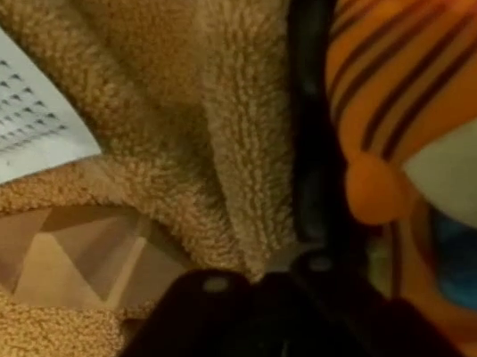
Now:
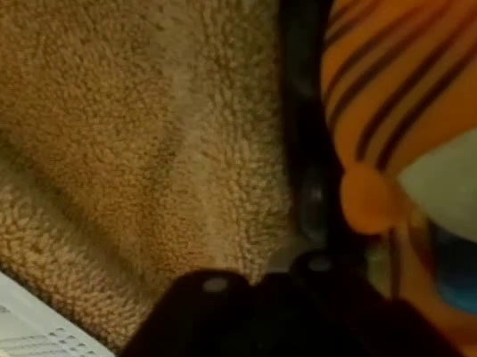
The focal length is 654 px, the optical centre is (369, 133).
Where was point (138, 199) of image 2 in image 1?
out of view
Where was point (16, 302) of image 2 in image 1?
out of view
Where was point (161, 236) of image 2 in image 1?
out of view
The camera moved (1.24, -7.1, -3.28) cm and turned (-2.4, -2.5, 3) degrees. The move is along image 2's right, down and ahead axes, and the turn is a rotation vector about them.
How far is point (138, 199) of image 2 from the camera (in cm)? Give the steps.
In image 1: out of view, so can't triangulate
Estimated depth ≈ 18.7 cm
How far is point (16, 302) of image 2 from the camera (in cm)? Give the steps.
In image 1: out of view, so can't triangulate
Estimated depth ≈ 17.7 cm
